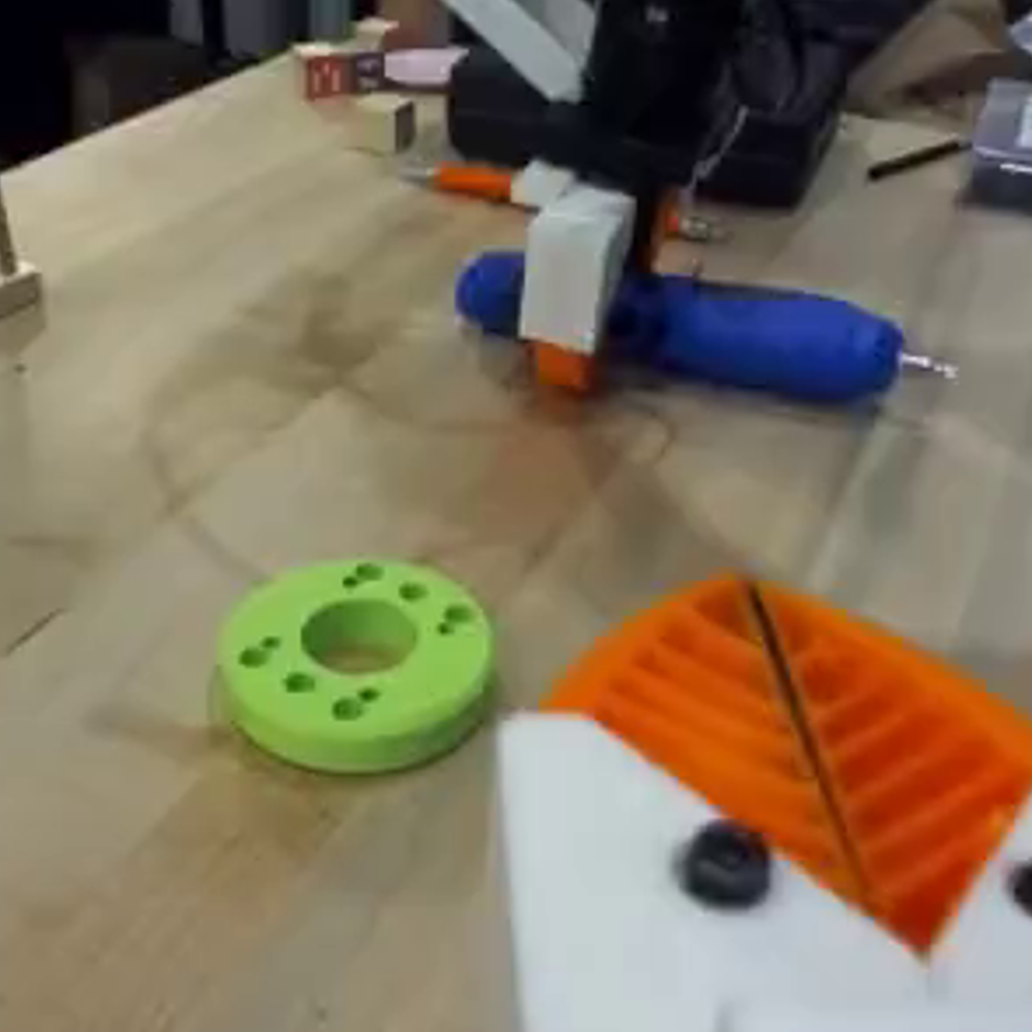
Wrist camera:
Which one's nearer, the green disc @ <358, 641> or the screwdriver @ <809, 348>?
green disc
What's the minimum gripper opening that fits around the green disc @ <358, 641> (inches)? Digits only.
3.4
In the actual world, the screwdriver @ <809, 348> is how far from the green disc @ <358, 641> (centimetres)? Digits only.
26.1
